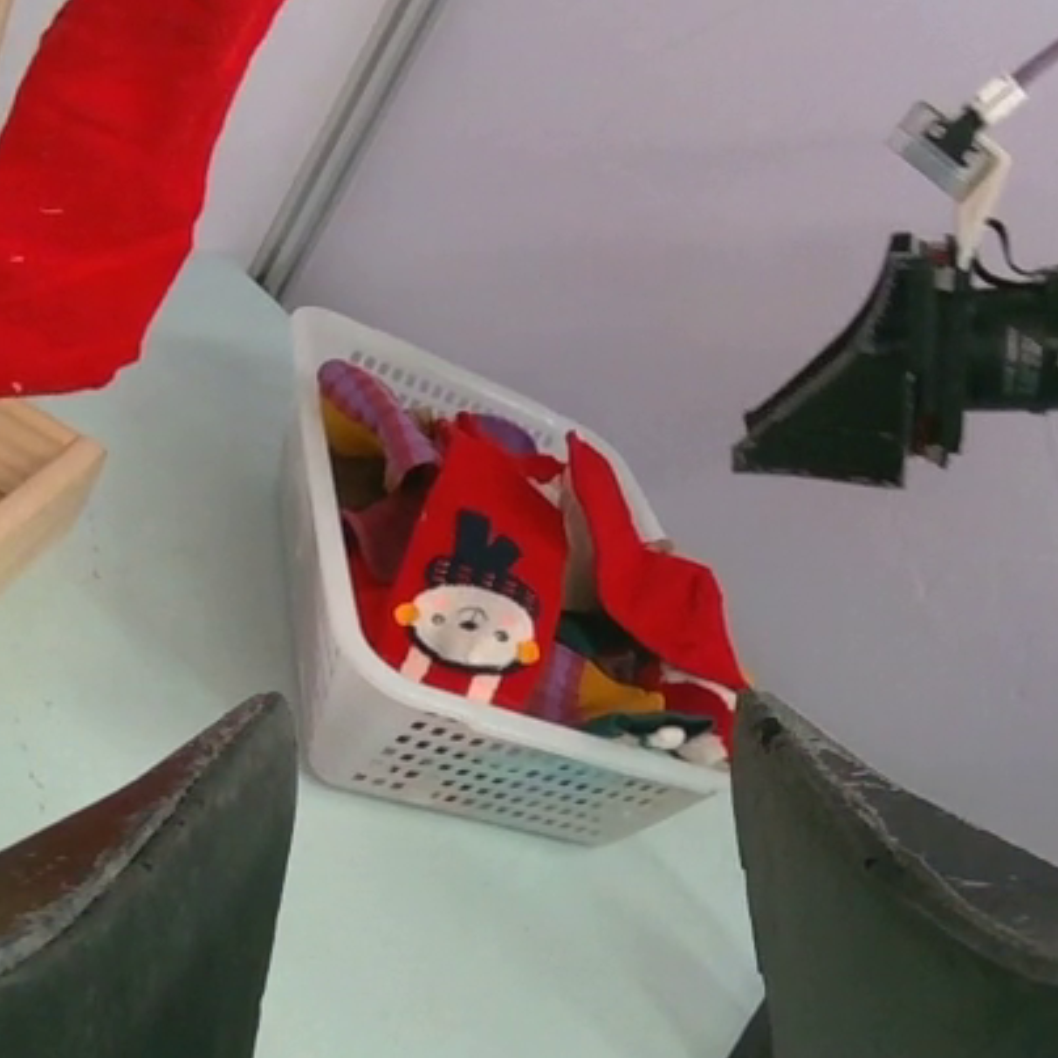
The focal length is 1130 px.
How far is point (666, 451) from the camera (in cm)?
87.7
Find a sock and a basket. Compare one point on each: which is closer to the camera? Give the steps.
Sock: at (98, 171), depth ≈ 30.3 cm
Basket: at (438, 750), depth ≈ 52.7 cm
Comparison: 30.3 < 52.7
Answer: sock
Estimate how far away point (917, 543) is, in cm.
79.8
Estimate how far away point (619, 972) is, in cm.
57.6
